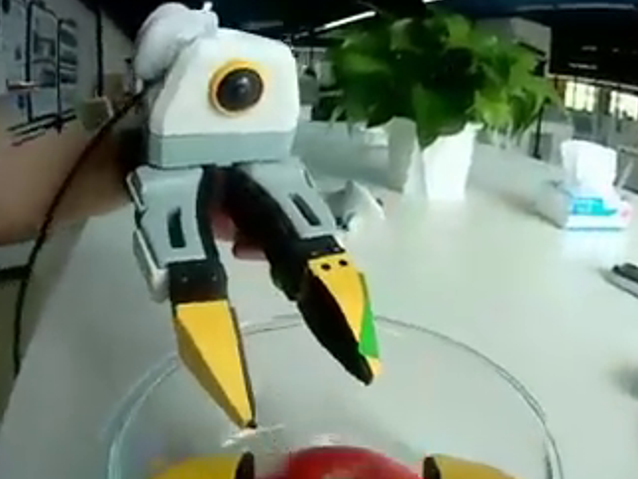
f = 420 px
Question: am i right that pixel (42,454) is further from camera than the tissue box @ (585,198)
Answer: No

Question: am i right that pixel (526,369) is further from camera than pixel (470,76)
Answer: No

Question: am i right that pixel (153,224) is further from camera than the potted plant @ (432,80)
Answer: No

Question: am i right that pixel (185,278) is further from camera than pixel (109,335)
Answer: No

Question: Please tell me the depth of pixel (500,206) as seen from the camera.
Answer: About 652 millimetres.

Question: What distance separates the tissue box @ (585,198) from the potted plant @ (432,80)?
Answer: They're about 288 millimetres apart.

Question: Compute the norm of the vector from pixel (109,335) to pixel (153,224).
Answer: approx 170 millimetres

